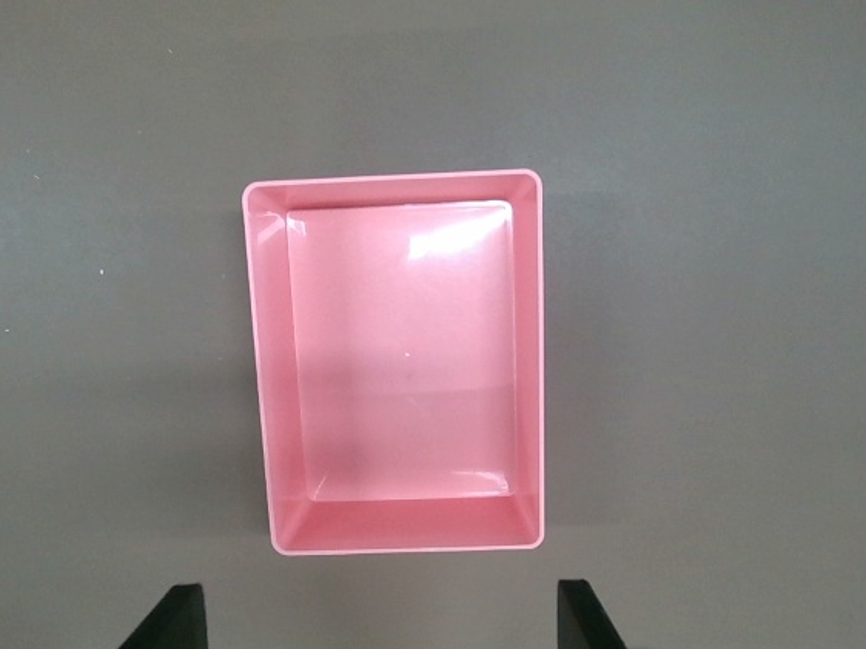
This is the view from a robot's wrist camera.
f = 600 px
How much more must the gripper move forward for its fingers to be level with the pink bin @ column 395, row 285? -> 43.5 centimetres.
vertical offset of the pink bin from the tool axis in the gripper's frame? -> Up 9.5 centimetres.
